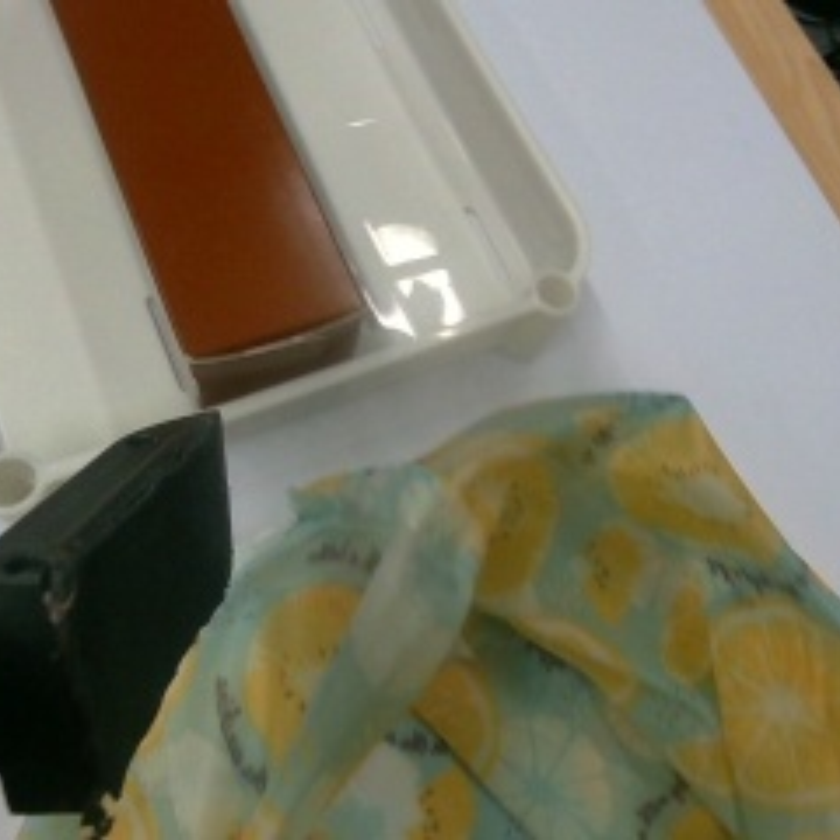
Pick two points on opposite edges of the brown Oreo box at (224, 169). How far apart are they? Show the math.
Actual size ≈ 4.7 cm
Edges: (130, 206), (293, 143)
Size in the image = √((293 - 130)² + (206 - 143)²) = 175 px
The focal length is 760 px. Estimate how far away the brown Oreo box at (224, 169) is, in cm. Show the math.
Depth = focal length · actual size / size in the image = 760 · 4.7 / 175 = 20.4 cm
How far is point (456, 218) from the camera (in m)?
0.28
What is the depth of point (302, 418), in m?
0.24
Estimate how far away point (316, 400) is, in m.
0.22
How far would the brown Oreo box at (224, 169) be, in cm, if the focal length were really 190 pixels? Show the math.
Depth = focal length · actual size / size in the image = 190 · 4.7 / 175 = 5.1 cm
